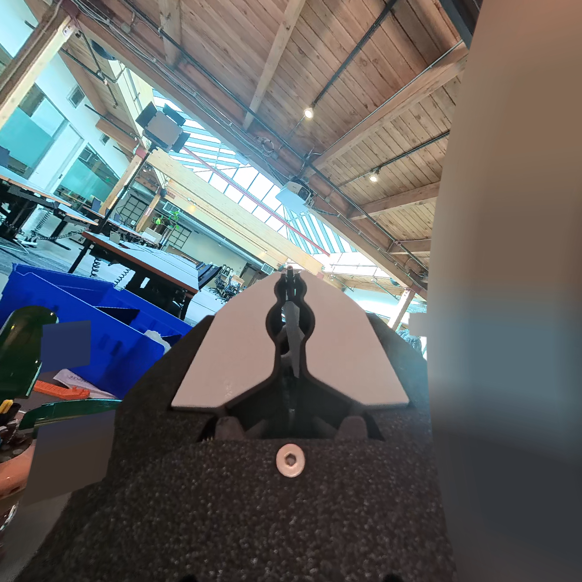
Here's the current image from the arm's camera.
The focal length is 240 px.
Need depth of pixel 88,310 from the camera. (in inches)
about 14.7 inches

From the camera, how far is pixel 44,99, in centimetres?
about 459.4 centimetres

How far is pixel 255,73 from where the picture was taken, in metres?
about 3.214 metres

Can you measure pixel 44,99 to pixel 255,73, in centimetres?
about 445.6 centimetres

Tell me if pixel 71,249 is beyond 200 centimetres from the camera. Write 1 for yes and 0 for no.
1

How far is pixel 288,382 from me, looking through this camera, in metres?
about 0.159 metres

